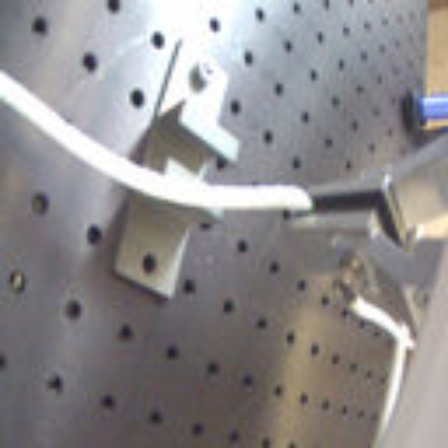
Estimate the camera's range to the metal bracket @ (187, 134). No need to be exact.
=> 6 inches
